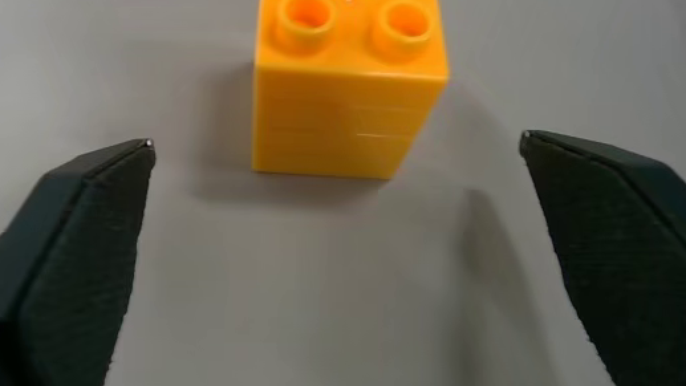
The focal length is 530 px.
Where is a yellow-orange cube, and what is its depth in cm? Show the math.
Pixel: (350, 49)
Edges: (257, 47), (446, 58)
Apparent size = sqrt((446 - 257)^2 + (58 - 47)^2) = 189 px
True size ≈ 3.2 cm
Depth = focal length * true size / apparent size = 530 * 3.2 / 189 = 9.0 cm
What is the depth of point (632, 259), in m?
0.07
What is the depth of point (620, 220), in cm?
7.1
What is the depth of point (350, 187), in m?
0.11
